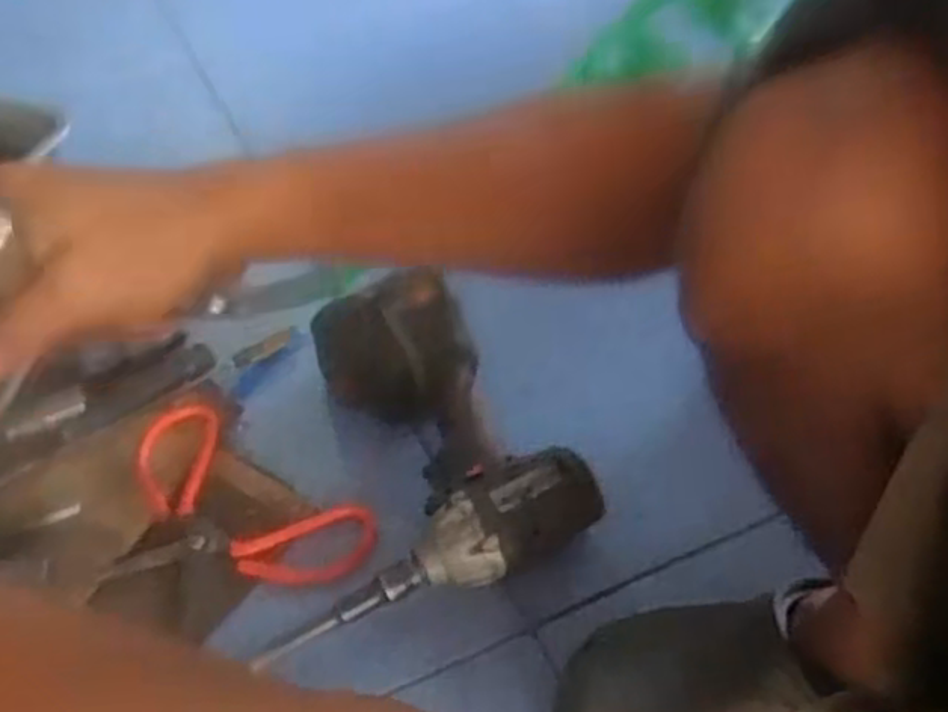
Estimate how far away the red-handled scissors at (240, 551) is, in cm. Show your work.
Edge pixels: (102, 577), (376, 522)
Physical span across the view ≈ 20.2 cm
Span in the image = √((376 - 102)² + (577 - 522)²) = 279 px
Focal length ≈ 990 px
Distance = focal length · physical span / span in the image = 990 · 20.2 / 279 = 71.7 cm
